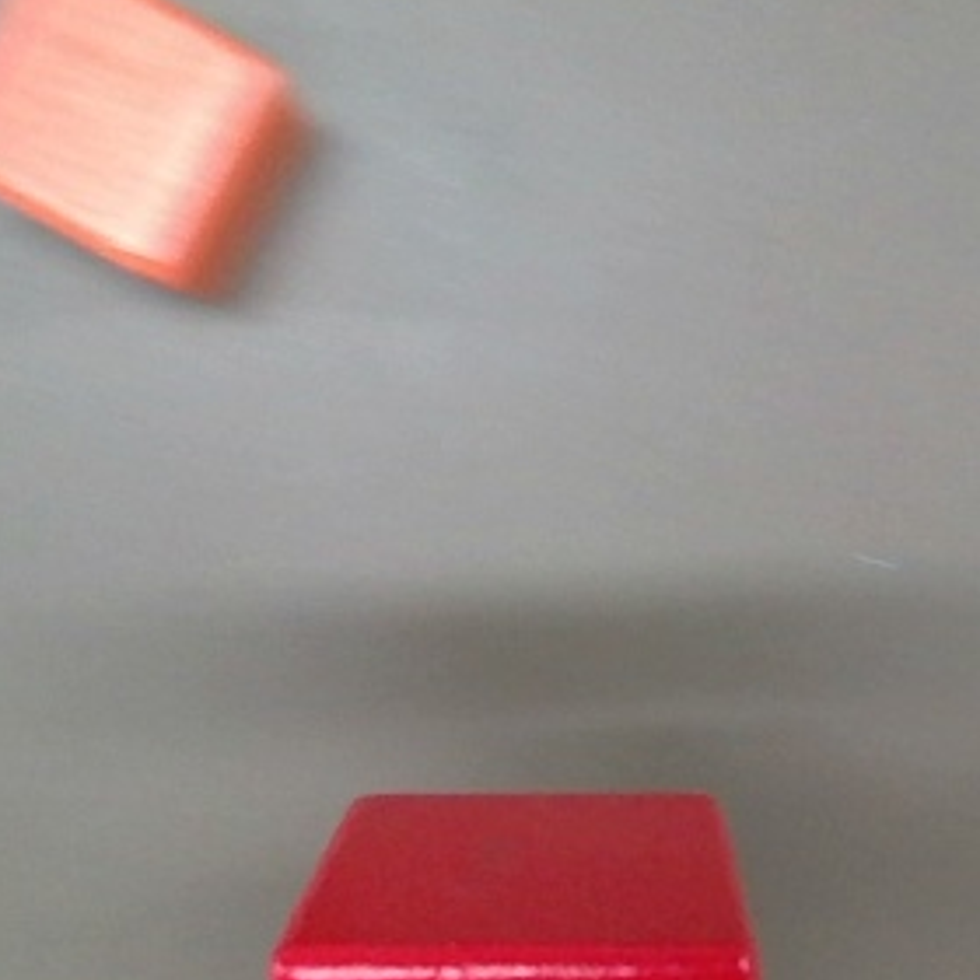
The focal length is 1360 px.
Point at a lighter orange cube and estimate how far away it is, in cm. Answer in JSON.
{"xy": [110, 113], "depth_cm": 26.7}
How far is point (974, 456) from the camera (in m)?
0.344
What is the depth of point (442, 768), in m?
0.341
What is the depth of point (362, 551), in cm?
33.2
